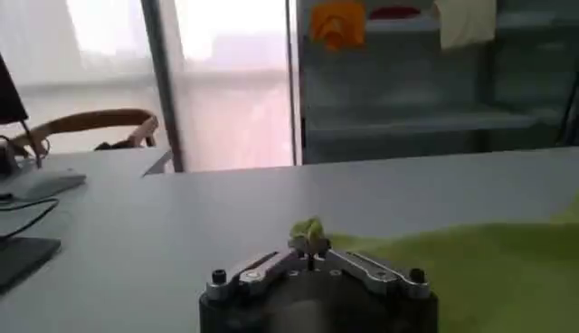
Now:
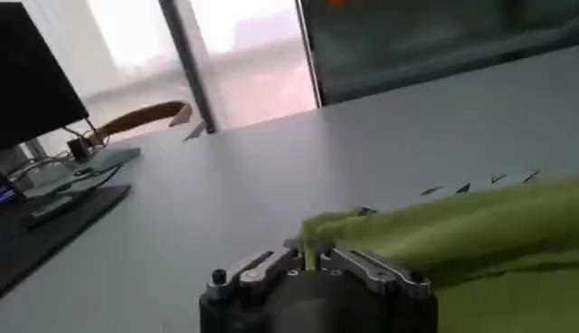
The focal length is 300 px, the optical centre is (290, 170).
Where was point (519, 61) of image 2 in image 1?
[516, 155]
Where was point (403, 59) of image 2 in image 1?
[386, 115]
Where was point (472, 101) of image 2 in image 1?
[484, 201]
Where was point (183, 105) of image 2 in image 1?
[148, 116]
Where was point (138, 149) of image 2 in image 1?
[83, 177]
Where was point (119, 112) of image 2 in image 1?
[72, 109]
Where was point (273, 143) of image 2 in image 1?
[256, 209]
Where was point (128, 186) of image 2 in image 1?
[58, 243]
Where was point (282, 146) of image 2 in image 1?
[268, 216]
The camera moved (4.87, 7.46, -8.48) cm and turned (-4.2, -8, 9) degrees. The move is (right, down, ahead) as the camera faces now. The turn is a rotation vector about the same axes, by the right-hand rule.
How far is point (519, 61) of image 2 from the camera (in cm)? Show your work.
In image 1: (516, 155)
Lens distortion: small
Without the rotation = (516, 155) rotated by (4.2, 8, -9) degrees = (585, 86)
Parallax in x = 585 - 519 = 66 px
Pixels from centre = 585 - 290 = 295 px
Depth = (focal length · move right - pixels from centre · move ahead) / parallax = (300 · 4.87 - 295 · (-8.48)) / 66 = (1461 - (-2501.6)) / 66 = 3962.6 / 66 = 60.0 cm
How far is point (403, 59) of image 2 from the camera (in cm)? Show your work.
In image 1: (386, 115)
Lens distortion: small
Without the rotation = (386, 115) rotated by (4.2, 8, -9) degrees = (424, 69)
Parallax in x = 424 - 403 = 21 px
Pixels from centre = 424 - 290 = 134 px
Depth = (focal length · move right - pixels from centre · move ahead) / parallax = (300 · 4.87 - 134 · (-8.48)) / 21 = (1461 - (-1136.32)) / 21 = 2597.32 / 21 = 123.7 cm
